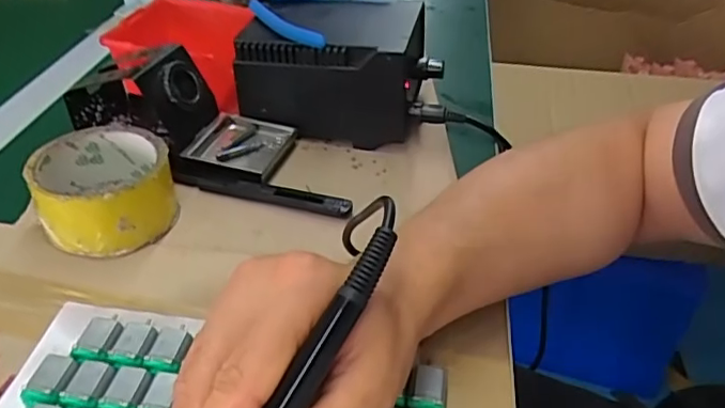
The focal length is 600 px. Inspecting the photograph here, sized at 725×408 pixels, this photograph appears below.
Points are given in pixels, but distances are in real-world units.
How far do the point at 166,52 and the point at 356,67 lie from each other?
141 mm

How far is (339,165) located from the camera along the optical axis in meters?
0.477

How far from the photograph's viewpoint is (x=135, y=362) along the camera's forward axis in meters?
0.305

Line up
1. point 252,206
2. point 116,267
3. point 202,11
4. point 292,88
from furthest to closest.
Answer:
point 202,11, point 292,88, point 252,206, point 116,267

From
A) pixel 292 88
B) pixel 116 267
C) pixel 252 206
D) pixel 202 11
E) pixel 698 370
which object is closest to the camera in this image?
pixel 116 267

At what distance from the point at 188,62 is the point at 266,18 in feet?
0.241

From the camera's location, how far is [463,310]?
1.074 ft

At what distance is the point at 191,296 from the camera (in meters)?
0.361

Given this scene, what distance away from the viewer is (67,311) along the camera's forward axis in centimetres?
34.2

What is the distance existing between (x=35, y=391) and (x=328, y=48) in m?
0.287

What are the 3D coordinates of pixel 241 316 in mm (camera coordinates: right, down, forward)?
(-46, 43, 230)

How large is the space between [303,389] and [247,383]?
0.068 ft

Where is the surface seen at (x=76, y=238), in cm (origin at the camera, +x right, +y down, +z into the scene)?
(-17.7, 2.2, 37.2)

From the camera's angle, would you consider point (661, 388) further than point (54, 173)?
Yes

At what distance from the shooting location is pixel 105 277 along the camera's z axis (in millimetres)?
367

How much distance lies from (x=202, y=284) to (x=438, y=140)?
0.744 feet

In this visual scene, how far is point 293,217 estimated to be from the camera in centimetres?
42.3

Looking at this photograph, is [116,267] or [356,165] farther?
[356,165]

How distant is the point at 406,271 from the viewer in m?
0.287

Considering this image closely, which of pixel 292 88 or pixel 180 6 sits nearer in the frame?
pixel 292 88

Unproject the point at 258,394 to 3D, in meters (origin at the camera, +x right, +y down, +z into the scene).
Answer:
(-0.037, 0.068, 0.212)

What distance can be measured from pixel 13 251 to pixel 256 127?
0.196m

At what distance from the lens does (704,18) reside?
1.301 meters
